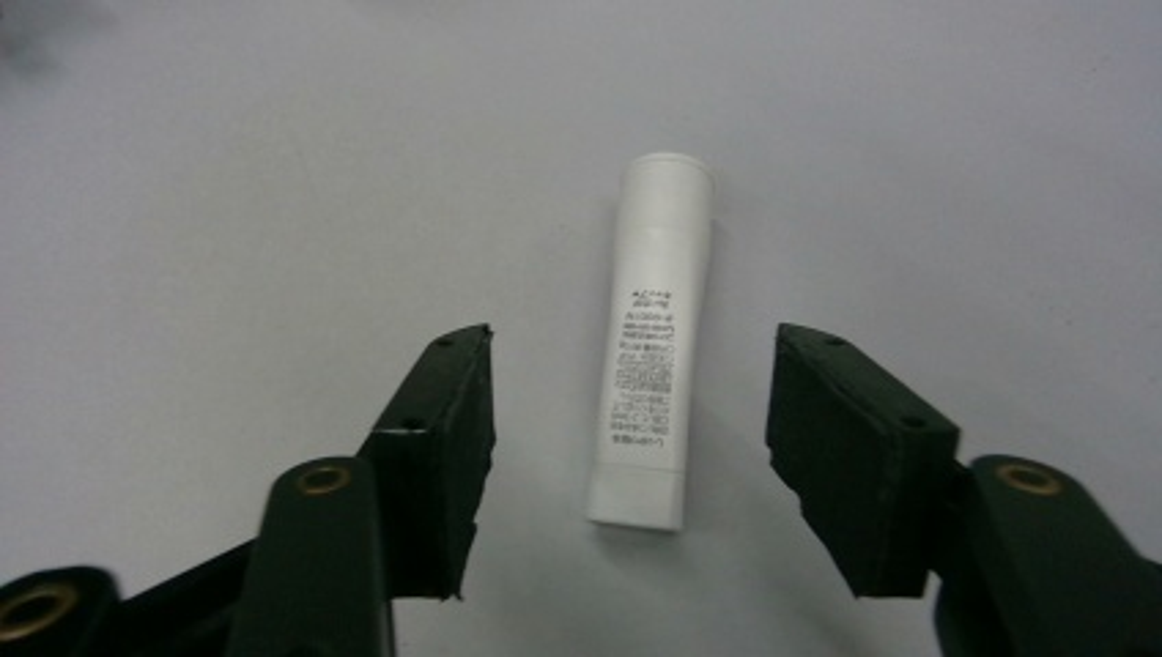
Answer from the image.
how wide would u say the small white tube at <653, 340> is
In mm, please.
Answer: Roughly 20 mm.
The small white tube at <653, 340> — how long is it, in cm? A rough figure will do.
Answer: 9 cm, roughly.
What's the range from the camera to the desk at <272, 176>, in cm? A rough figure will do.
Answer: Roughly 19 cm.
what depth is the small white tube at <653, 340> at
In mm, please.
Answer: It's roughly 133 mm from the lens.
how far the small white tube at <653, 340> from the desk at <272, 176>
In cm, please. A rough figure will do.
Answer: 14 cm
